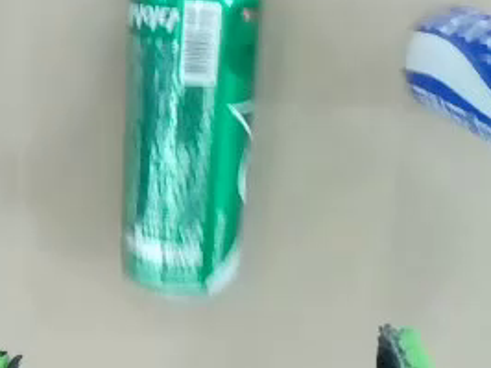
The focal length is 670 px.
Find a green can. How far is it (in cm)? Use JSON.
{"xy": [191, 19], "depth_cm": 23.5}
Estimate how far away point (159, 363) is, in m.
0.341
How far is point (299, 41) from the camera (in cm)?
29.4
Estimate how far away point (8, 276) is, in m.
0.314
